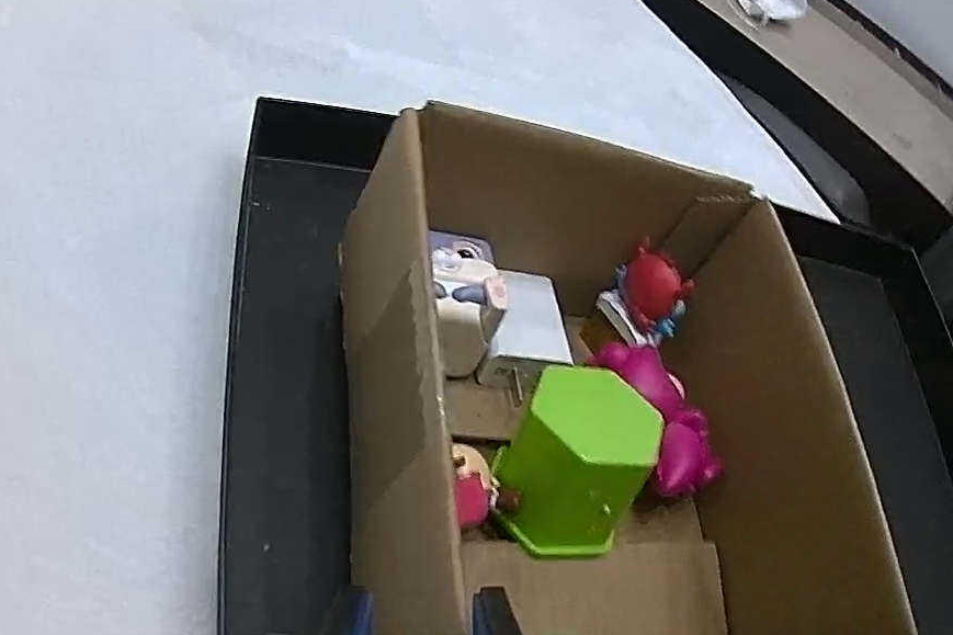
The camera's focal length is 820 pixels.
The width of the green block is 1.8 inches.
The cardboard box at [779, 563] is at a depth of 10.9 inches.
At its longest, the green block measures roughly 2.7 inches.
